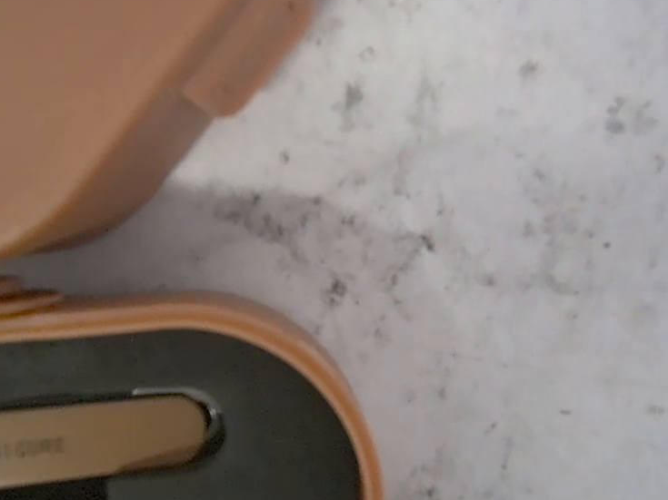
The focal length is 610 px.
what depth is the spot at pixel (238, 295) at
[a] 101 millimetres
[b] 68 millimetres

a

Please report the distance between the lens and the spot at pixel (400, 43).
[a] 35 millimetres
[b] 98 millimetres
[c] 49 millimetres
[d] 69 millimetres

b

Judging from the image, how far is the spot at pixel (417, 289) from the spot at pixel (292, 247), in millimetres?

21 millimetres.

Let me know the depth of the spot at pixel (451, 328).
[a] 99 millimetres
[b] 53 millimetres

a

